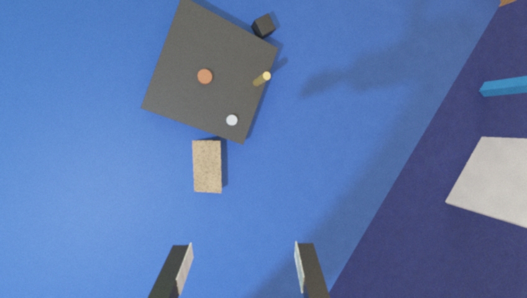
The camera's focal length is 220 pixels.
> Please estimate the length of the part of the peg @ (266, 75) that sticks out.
6 cm.
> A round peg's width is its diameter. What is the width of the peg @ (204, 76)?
2 cm.
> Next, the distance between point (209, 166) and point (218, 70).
17 cm.
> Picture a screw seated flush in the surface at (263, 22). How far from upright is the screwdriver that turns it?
0 degrees.
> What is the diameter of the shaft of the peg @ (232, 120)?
2 cm.
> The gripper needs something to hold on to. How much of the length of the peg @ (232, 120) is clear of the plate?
1 cm.
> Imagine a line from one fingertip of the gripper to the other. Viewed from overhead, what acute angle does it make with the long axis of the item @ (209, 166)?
90 degrees.
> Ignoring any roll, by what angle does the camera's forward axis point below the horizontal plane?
71 degrees.
